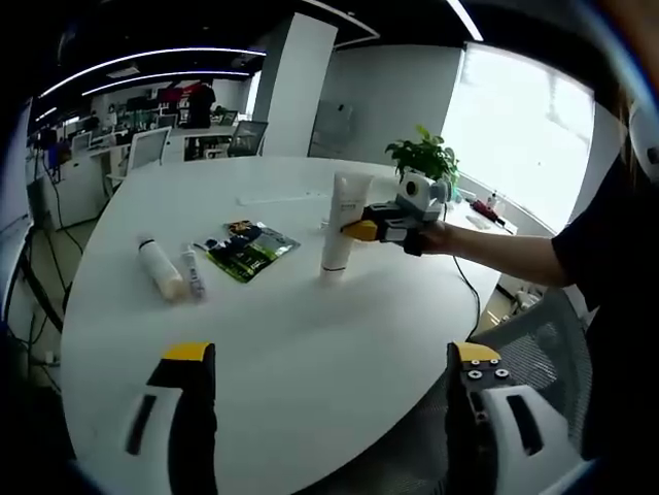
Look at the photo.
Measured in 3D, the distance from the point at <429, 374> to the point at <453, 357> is 0.21 meters.
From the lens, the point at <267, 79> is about 2.24 meters away.
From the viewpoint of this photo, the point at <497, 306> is 1.69 meters away.
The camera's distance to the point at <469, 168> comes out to 2.03 meters.
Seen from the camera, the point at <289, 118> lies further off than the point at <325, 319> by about 2.26 meters.
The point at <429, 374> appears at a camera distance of 0.25 meters.
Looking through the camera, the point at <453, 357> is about 0.09 meters away.
